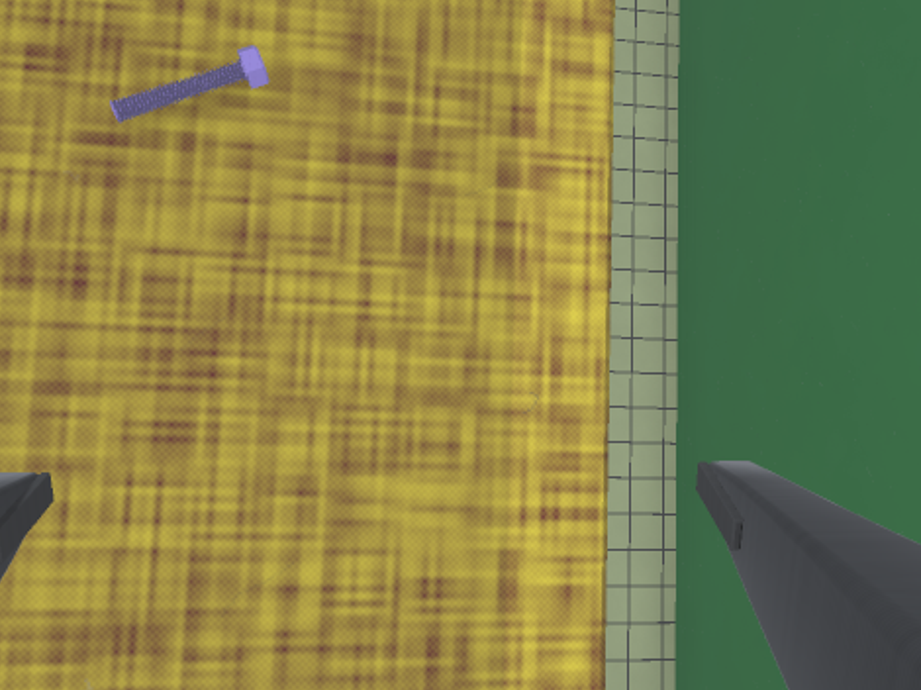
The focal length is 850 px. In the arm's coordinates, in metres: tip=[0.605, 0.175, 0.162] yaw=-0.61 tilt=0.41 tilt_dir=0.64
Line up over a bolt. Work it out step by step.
Bolt: pixel (194, 85)
Going straight down, the gripper lands at: (354, 434)
Offset right in the picture ≈ -0.039 m
Offset up in the picture ≈ 0.087 m
Picture right, in the arm's axes = (cos(yaw), sin(yaw)) = (cos(-0.61), sin(-0.61)) = (0.820, -0.573)
Picture up, in the arm's axes = (-sin(yaw), cos(yaw)) = (0.573, 0.820)
Move = offset right × picture right + offset up × picture up = -0.039 × (0.820, -0.573) + 0.087 × (0.573, 0.820) = (0.018, 0.094) m
New position = tip + move = (0.605, 0.175) + (0.018, 0.094) = (0.623, 0.269) m
Length of the move = √(0.018² + 0.094²) = 0.096 m
Already lined up (within 0.02 m)? 0.096 ≥ 0.02, so no
